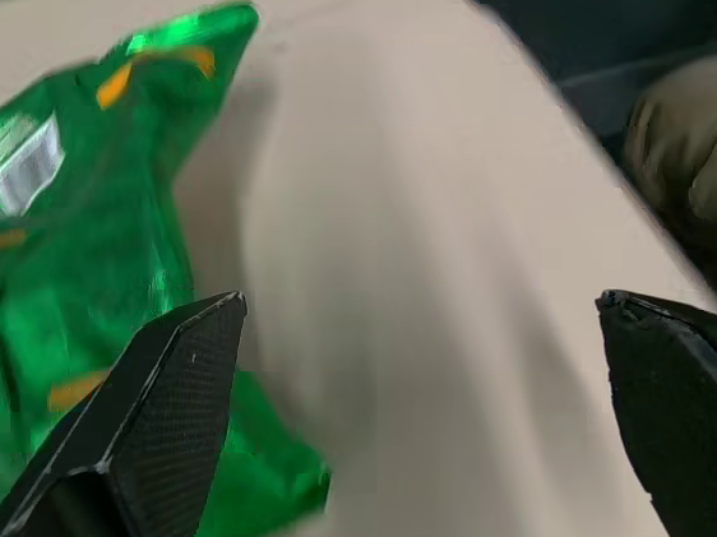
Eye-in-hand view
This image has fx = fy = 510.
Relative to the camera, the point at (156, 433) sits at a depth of 6.5 centimetres.
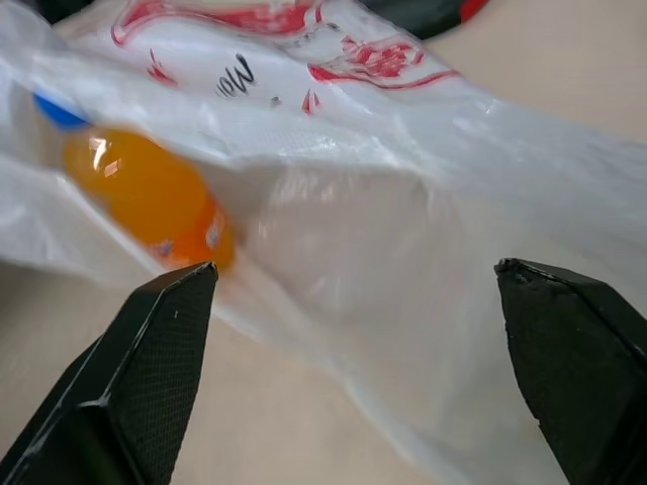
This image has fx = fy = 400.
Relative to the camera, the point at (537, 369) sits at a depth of 8.1 centimetres.
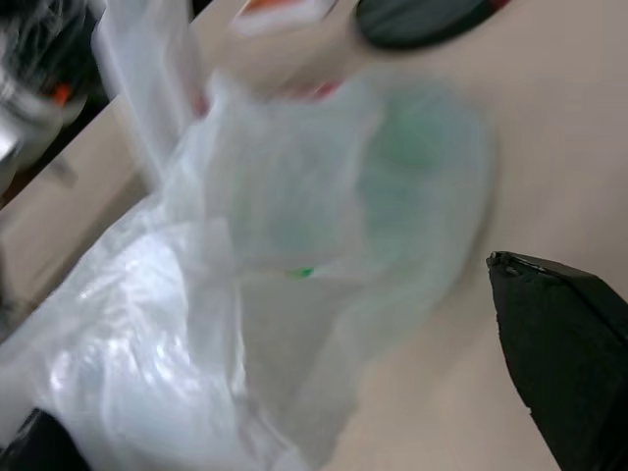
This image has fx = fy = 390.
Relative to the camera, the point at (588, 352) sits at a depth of 6.3 centimetres.
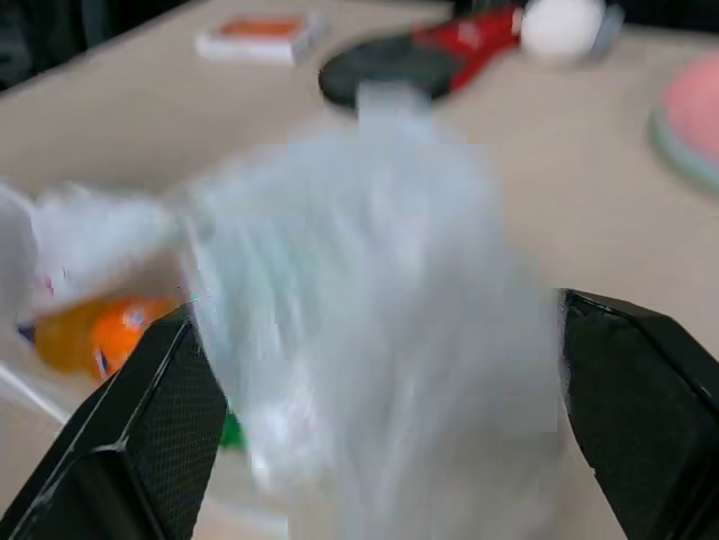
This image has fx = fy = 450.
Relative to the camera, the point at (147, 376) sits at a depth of 6.5 centimetres.
